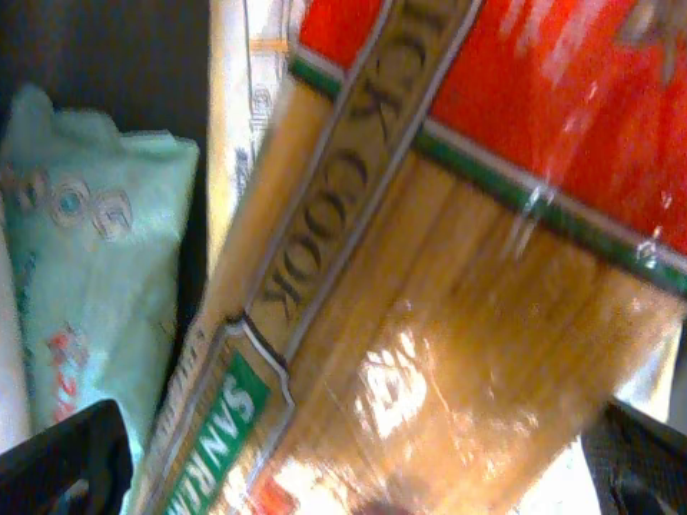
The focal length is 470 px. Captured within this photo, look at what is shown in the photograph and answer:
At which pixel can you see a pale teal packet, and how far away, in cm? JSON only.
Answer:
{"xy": [86, 258], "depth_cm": 13.8}

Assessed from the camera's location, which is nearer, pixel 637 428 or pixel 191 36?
pixel 637 428

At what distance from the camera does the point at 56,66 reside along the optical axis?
15.5 cm

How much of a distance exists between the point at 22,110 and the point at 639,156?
170 millimetres

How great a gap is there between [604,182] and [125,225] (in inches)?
4.89

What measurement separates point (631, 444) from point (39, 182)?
0.162 metres

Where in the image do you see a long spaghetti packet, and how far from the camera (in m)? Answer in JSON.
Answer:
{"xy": [471, 286], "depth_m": 0.070}

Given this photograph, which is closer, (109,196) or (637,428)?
(637,428)

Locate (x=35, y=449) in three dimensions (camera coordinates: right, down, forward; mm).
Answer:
(-49, 30, 74)

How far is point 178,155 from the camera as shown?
0.141 meters

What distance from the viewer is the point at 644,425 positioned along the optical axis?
74 mm

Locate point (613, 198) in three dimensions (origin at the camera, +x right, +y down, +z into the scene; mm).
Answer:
(37, -8, 62)

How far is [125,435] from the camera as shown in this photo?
0.325ft

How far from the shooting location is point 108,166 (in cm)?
13.9

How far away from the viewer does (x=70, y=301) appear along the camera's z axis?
139 millimetres

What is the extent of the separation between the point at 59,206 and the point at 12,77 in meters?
0.059

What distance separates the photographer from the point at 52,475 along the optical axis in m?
0.077

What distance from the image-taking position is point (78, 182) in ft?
0.452
